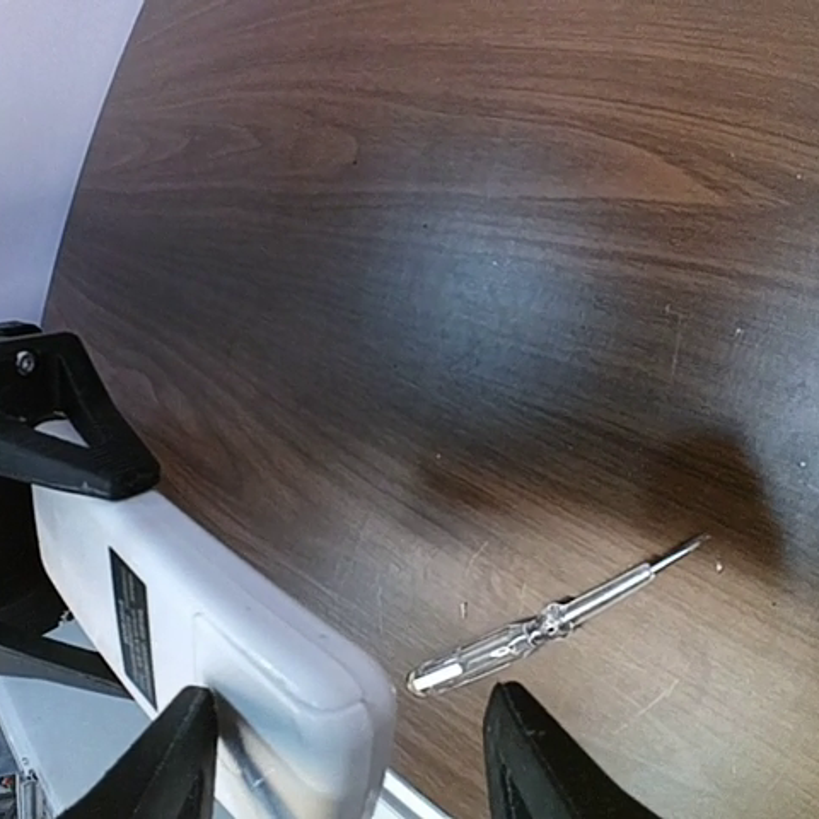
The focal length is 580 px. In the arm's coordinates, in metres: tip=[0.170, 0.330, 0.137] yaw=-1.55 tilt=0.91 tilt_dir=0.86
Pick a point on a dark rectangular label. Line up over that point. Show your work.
Dark rectangular label: pixel (130, 589)
Going straight down, the gripper lands at: (350, 715)
Gap right in the image ≈ -0.039 m
Gap up in the image ≈ 0.021 m
Image right, in the arm's axes = (cos(yaw), sin(yaw)) = (cos(-1.55), sin(-1.55)) = (0.021, -1.000)
Image up, in the arm's axes = (-sin(yaw), cos(yaw)) = (1.000, 0.021)
Move = gap right × image right + gap up × image up = -0.039 × (0.021, -1.000) + 0.021 × (1.000, 0.021) = (0.020, 0.039) m
Goal = tip + move = (0.170, 0.330) + (0.020, 0.039) = (0.190, 0.369) m
Distance to move = √(0.020² + 0.039²) = 0.044 m
Already lined up (within 0.02 m)? 0.044 ≥ 0.02, so no
